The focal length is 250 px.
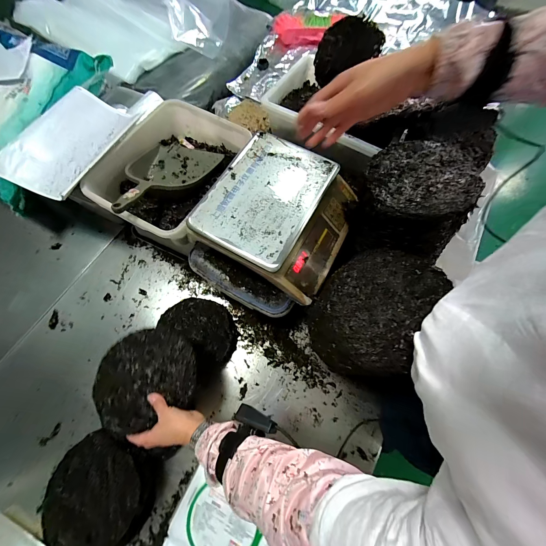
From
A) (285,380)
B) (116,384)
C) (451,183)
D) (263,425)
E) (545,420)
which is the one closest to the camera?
(545,420)

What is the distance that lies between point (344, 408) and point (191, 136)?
3.124 ft

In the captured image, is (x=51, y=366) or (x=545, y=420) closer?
(x=545, y=420)

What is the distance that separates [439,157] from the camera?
0.512m

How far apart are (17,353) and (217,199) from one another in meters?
0.729

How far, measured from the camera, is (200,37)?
1.044 metres

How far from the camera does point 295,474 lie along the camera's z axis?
1.060 feet

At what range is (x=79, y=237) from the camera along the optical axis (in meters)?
0.864

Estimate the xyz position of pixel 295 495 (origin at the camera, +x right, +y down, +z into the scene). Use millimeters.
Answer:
(26, 253, 290)

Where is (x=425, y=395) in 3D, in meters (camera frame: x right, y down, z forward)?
(0.160, 0.129, 0.268)

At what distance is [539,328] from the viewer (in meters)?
0.209

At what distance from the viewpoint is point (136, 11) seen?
1.073 meters

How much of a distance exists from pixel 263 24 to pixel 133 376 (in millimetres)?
1483

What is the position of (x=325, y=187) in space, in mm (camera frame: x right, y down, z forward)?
(121, -199, 590)

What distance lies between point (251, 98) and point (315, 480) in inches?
39.74

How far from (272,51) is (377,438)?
136.8 centimetres

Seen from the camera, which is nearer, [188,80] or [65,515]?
[65,515]

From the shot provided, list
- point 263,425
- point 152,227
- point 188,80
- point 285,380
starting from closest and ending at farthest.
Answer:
point 263,425 < point 152,227 < point 285,380 < point 188,80

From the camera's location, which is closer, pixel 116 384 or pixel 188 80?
pixel 116 384

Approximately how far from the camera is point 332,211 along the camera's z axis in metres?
0.628

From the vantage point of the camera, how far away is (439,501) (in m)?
0.190

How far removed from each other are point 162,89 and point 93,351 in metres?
0.980

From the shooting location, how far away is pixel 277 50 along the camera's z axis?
97.8 cm
